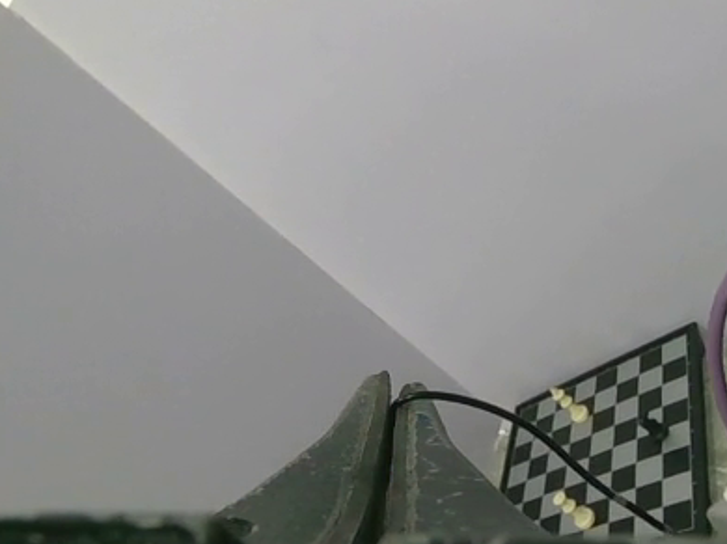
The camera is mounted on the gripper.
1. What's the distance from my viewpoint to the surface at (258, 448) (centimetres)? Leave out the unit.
86.5
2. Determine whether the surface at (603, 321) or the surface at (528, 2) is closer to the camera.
surface at (528, 2)
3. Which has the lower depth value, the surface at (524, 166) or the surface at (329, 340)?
surface at (524, 166)
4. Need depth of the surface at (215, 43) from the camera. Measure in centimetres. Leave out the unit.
88.2
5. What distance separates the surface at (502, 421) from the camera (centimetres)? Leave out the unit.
113.8
